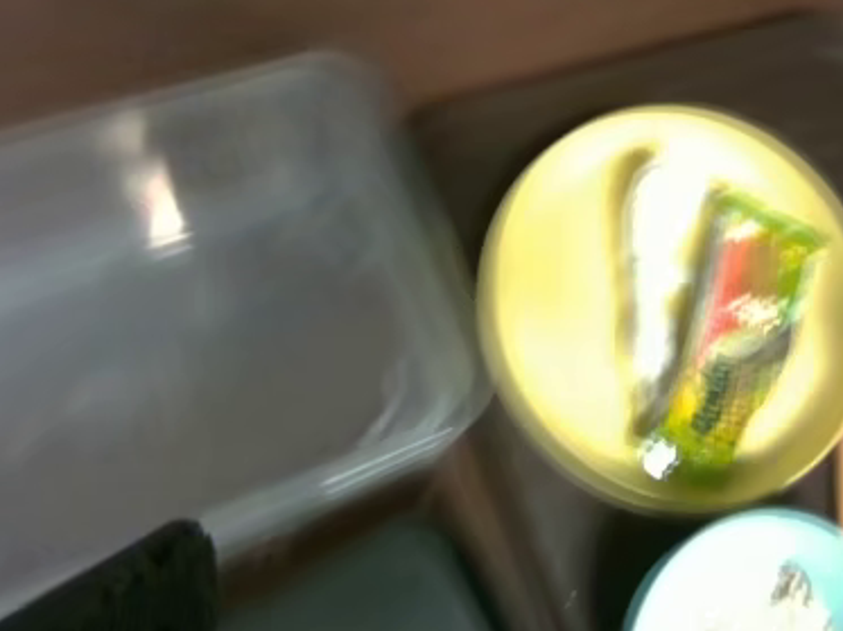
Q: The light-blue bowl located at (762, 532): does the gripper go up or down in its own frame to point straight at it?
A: Down
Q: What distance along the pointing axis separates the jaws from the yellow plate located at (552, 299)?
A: Roughly 23.2 cm
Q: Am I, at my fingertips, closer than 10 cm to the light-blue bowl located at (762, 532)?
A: No
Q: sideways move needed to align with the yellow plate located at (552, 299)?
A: Right: 1.1 cm
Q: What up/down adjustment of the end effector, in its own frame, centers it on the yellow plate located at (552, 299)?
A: Down: 8.0 cm
